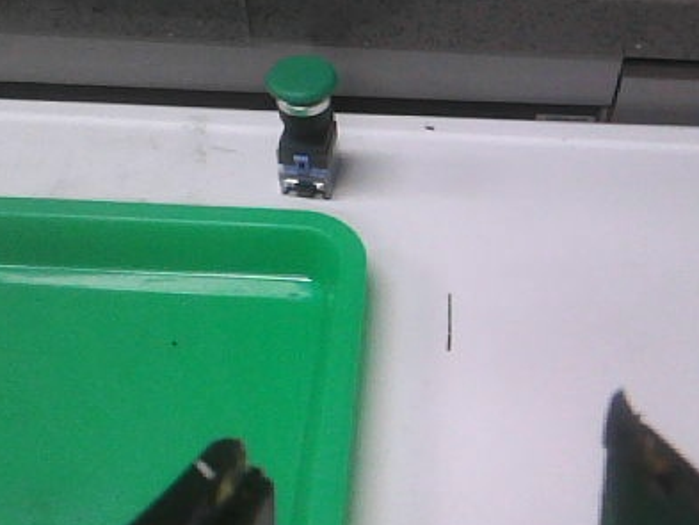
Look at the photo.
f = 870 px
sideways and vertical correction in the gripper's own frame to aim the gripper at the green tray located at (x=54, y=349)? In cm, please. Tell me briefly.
Go 18.2 centimeters left and 12.3 centimeters down.
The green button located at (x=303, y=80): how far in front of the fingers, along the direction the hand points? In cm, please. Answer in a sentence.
For the fingertips to be even with the green button located at (x=303, y=80), the arm must advance 37.1 centimeters.
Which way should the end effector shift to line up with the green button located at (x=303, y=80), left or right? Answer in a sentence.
In this image, the green button located at (x=303, y=80) sits on the gripper's left.
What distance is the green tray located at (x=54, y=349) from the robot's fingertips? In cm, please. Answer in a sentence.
The distance separating the green tray located at (x=54, y=349) from the fingertips is 36.3 centimeters.
